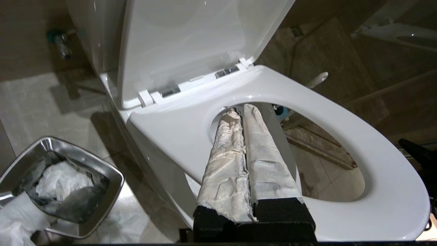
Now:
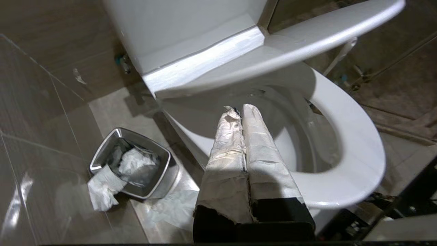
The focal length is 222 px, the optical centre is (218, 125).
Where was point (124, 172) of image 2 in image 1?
[45, 193]
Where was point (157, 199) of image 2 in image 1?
hidden
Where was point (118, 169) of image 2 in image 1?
[36, 189]
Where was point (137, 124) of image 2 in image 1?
[67, 125]
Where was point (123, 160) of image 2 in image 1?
[44, 176]
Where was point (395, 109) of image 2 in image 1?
[329, 136]
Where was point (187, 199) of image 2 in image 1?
[128, 223]
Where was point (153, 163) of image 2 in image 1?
[92, 184]
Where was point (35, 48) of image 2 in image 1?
out of view
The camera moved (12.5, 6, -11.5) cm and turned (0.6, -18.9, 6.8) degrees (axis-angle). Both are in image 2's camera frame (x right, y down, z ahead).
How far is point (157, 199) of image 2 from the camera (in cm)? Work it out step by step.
In image 1: hidden, so can't triangulate
Depth by eye ≈ 91.8 cm
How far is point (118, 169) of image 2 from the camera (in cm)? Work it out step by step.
In image 1: (36, 189)
Lens distortion: small
Without the rotation = (36, 189) rotated by (-0.6, 18.9, -6.8) degrees = (142, 194)
Shift in y = 194 - 169 = 25 px
Pixels from centre = 194 - 125 = 69 px
Depth = (focal length · move down - pixels from centre · move ahead) / shift = (222 · 6 - 69 · (-11.5)) / 25 = (1332 - (-793.5)) / 25 = 2125.5 / 25 = 85.0 cm
